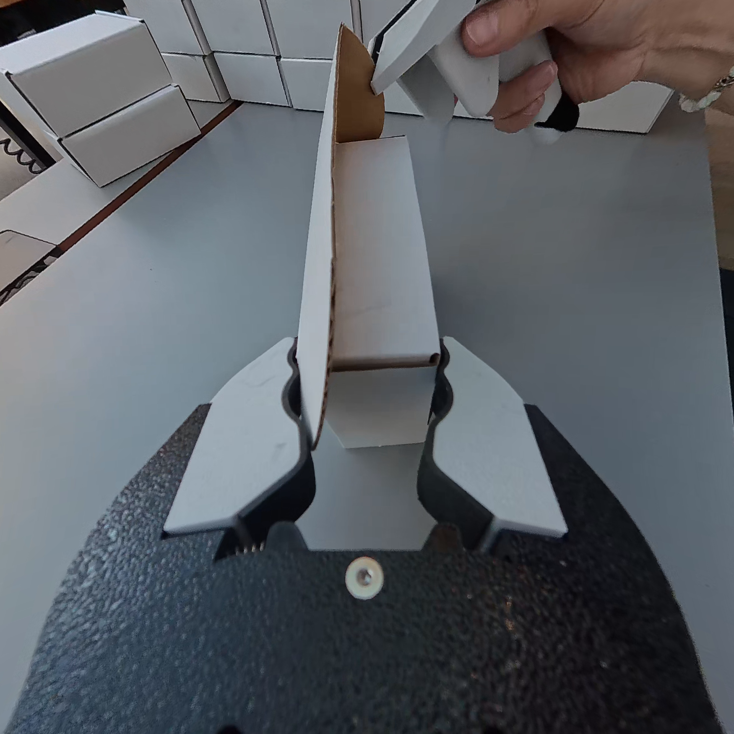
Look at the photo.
Input: So how far away from us is the surface at (32,522) in this picture?
A) 19 centimeters
B) 14 centimeters
Output: A
Input: What's the difference between how far the surface at (82,523) is and how far the surface at (659,639) is from the camera?
A) 7 centimeters
B) 3 centimeters
C) 31 centimeters
D) 15 centimeters
Output: D
Input: The surface at (595,228) and the surface at (138,10): which of them is farther from the lens?
A) the surface at (138,10)
B) the surface at (595,228)
Output: A
Input: How far away does the surface at (360,500) sit from the point where this was shot?
A) 2 centimeters
B) 9 centimeters
C) 4 centimeters
D) 18 centimeters
Output: D
Input: Checking: how far is the surface at (659,639) from the surface at (138,10)?
A) 138 centimeters
B) 71 centimeters
C) 37 centimeters
D) 19 centimeters
Output: B
Input: The surface at (677,505) is how far from the camera?
A) 24 centimeters
B) 17 centimeters
Output: B
